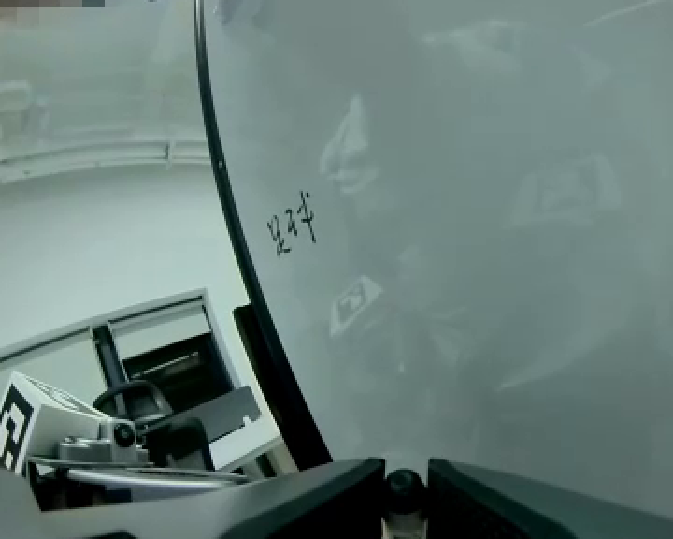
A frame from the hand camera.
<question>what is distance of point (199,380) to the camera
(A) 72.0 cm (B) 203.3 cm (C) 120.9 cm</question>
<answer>B</answer>
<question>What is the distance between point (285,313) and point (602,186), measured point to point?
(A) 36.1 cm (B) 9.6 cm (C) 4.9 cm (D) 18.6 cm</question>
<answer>D</answer>
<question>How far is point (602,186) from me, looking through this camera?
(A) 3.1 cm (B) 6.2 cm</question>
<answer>B</answer>
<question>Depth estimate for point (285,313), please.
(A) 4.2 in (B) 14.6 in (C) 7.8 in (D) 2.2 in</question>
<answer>C</answer>
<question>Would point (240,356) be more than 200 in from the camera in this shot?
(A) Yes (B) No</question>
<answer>B</answer>
